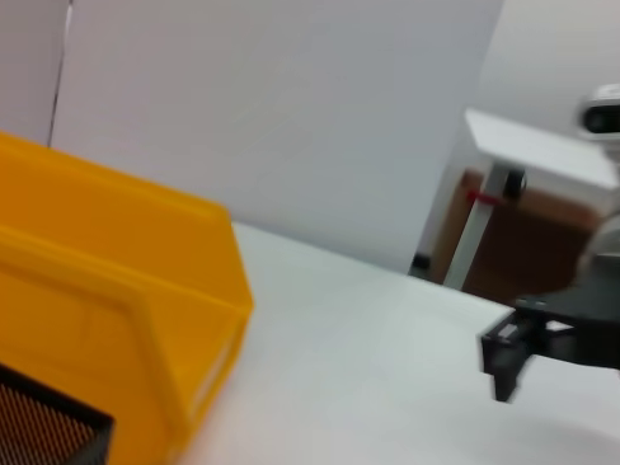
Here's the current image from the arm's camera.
nearer the camera? the spot at pixel (x=447, y=432) or the spot at pixel (x=5, y=408) -> spot at pixel (x=5, y=408)
Range to the spot at pixel (x=34, y=431)? Use centimeters. -> 29.2
Given the spot at pixel (x=203, y=277) and the spot at pixel (x=328, y=195), return the one farther from the camera. -> spot at pixel (x=328, y=195)
Along the viewing direction, how far away is the spot at pixel (x=566, y=69)? Use centimeters. -> 251.0
I'd like the distance from the camera to the spot at pixel (x=160, y=438). Use centimeters. -> 38.7
Give the 3D distance separating the spot at pixel (x=5, y=408) and the spot at pixel (x=203, y=277). Use centimeters. -> 20.6
